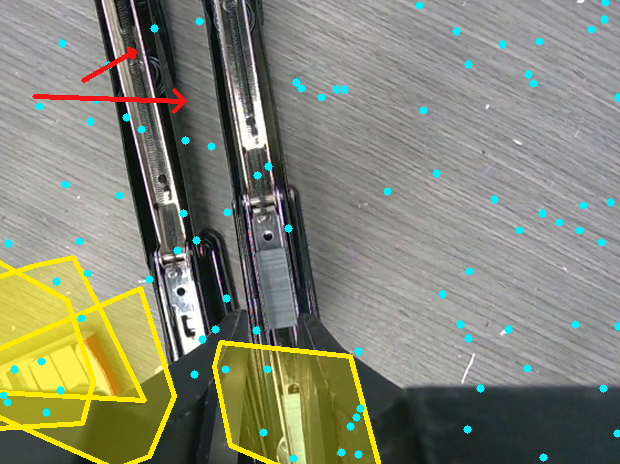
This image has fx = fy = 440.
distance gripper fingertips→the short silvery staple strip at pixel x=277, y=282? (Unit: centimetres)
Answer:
Looks like 3.6 cm.
